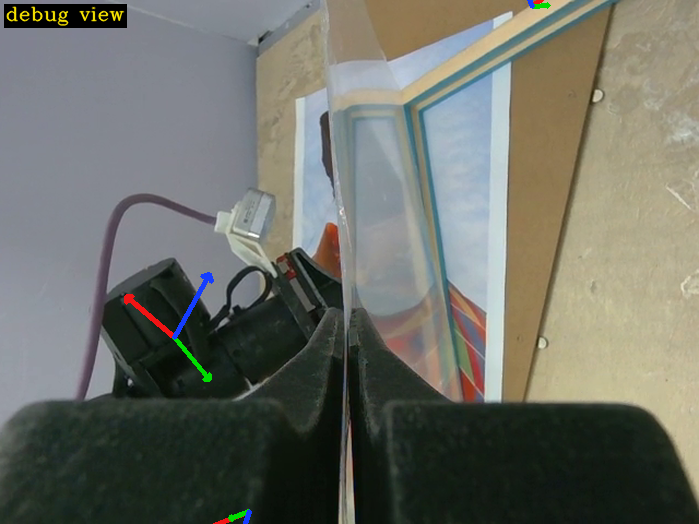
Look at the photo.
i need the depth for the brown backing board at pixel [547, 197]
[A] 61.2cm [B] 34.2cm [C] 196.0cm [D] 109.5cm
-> B
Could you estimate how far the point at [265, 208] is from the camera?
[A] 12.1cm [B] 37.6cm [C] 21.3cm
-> B
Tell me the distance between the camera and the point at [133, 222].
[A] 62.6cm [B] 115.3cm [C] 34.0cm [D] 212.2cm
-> A
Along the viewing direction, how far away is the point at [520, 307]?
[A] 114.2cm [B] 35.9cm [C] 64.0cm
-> B
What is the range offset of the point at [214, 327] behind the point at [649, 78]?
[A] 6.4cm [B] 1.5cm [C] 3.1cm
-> A
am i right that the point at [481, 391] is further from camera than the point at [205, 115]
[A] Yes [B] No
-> B
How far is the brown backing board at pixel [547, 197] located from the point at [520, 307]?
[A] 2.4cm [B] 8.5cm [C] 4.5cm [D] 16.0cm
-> B
